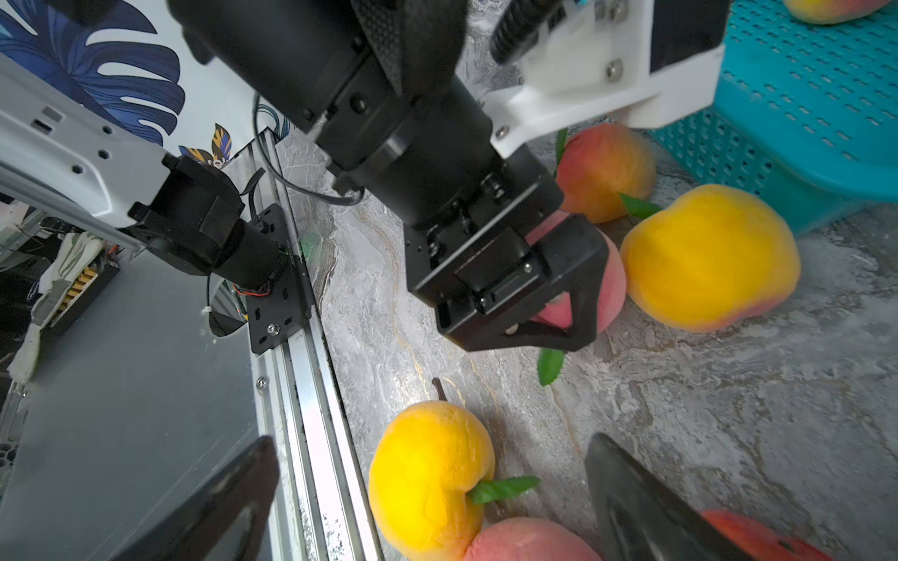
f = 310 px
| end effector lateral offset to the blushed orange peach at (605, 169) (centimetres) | right by 11.5 |
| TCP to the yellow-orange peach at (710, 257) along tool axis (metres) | 0.087 |
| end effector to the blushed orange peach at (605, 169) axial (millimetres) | 161 |
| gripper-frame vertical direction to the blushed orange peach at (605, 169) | up |
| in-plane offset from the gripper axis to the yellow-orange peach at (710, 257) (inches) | right by 5.5, up by 0.9 |
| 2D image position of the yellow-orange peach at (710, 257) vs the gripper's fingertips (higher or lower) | higher |
